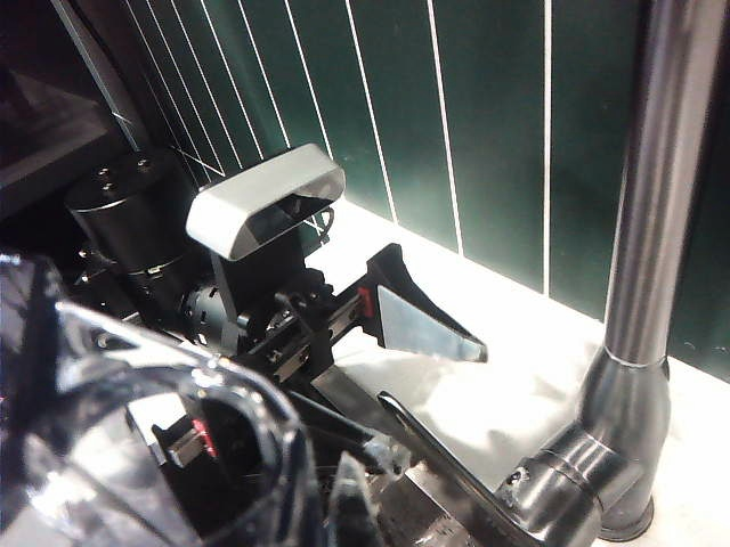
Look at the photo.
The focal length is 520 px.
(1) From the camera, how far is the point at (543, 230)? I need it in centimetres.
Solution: around 33.0 centimetres
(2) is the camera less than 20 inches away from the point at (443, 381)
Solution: yes
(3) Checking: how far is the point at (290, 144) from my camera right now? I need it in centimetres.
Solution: around 55.1 centimetres
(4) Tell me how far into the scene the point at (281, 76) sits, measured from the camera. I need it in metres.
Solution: around 0.487 metres
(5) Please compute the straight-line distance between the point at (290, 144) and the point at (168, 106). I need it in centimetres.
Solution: around 38.1 centimetres
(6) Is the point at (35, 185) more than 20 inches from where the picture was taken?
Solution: yes
